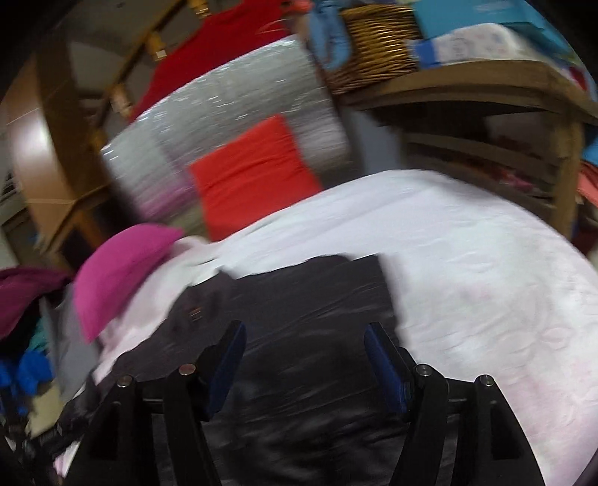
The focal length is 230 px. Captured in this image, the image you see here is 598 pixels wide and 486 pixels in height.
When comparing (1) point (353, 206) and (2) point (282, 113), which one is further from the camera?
(2) point (282, 113)

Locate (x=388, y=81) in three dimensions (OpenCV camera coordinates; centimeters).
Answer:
(21.3, -45.2, 41.0)

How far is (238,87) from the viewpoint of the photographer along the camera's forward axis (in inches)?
26.02

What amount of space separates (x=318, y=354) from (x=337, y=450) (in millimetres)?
89

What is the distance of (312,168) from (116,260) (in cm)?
77.8

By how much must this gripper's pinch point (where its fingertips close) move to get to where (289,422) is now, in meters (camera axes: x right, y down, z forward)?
(-0.012, 0.097, 0.030)

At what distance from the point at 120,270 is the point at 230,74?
30.49 inches

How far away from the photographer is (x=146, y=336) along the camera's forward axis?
1.377ft

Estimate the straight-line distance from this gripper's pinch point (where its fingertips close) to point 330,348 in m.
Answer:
0.079

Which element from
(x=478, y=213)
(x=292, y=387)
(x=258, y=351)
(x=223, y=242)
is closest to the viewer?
(x=292, y=387)

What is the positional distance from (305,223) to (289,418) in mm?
408

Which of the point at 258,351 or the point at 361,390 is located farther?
the point at 258,351

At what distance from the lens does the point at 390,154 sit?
90.3 cm

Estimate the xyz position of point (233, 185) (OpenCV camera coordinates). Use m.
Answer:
(-0.230, -0.259, 0.718)

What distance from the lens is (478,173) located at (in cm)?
56.2

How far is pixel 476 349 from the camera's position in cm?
16.4

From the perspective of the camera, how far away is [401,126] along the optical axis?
2.601 ft

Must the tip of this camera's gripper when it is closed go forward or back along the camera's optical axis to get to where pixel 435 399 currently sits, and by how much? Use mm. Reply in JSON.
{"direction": "back", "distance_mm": 72}

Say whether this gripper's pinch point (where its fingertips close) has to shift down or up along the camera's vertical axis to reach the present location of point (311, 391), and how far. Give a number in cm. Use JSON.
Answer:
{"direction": "down", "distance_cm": 7.0}

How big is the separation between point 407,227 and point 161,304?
1.873 feet

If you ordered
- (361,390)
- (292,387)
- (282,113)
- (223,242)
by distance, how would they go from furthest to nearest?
(282,113)
(223,242)
(292,387)
(361,390)

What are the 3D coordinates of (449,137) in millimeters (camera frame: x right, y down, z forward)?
(495, -423, 570)

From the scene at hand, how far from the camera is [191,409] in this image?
0.055 m

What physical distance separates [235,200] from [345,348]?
2.093 feet

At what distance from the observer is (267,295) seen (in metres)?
0.315

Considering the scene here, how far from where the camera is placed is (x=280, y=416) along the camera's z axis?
0.165 m

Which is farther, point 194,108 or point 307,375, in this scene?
point 194,108
